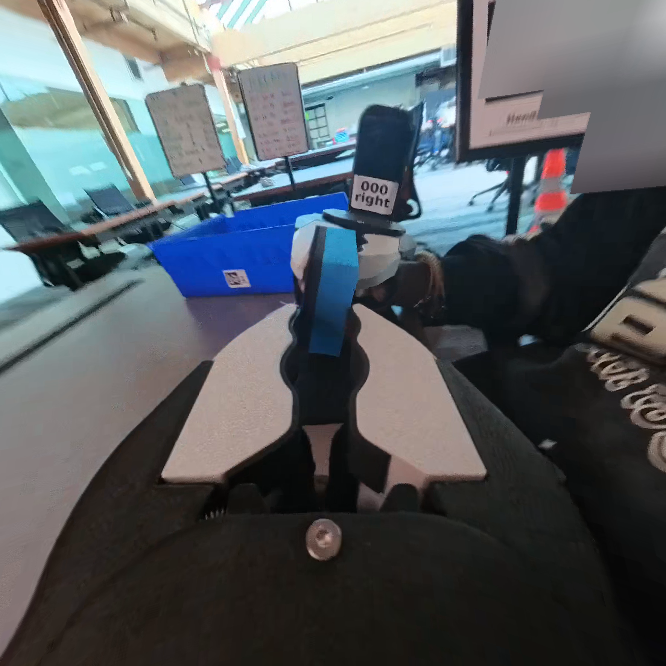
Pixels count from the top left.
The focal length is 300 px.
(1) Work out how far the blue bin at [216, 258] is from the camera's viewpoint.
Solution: Its depth is about 18.1 in.
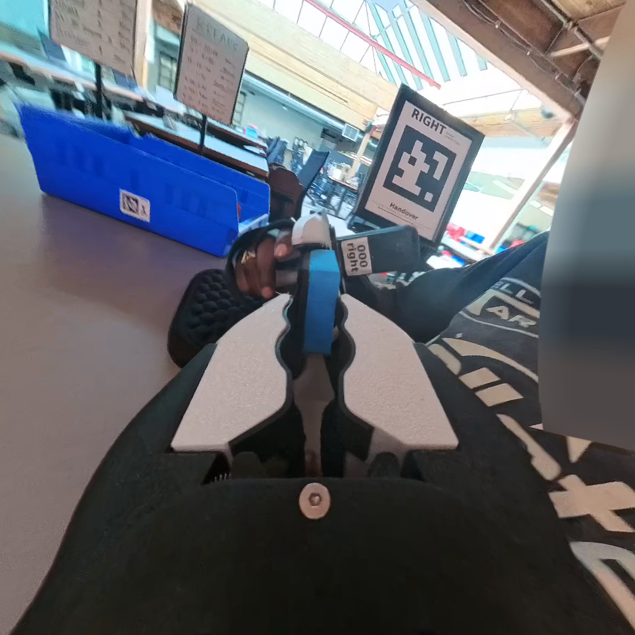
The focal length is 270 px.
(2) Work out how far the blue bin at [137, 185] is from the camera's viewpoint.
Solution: Its depth is about 14.2 in.
